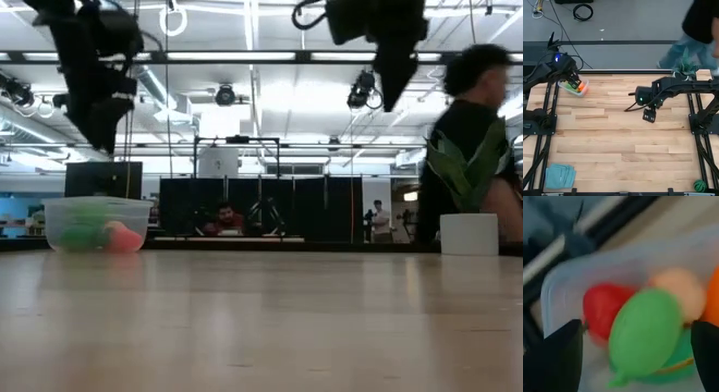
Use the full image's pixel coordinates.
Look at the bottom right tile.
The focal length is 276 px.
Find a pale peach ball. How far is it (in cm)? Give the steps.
Location: (681, 288)
Endpoints: (663, 270), (703, 312)
Span in pixels = sqrt((703 - 663)^2 + (312 - 270)^2) = 58 px
Actual span ≈ 4.9 cm
Depth = focal length * actual span / span in pixels = 276 * 4.9 / 58 = 23.3 cm
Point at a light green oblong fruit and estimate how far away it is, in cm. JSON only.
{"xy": [643, 331], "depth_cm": 19.7}
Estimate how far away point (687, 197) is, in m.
0.28
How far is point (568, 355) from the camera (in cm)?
8.1
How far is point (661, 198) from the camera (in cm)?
29.1
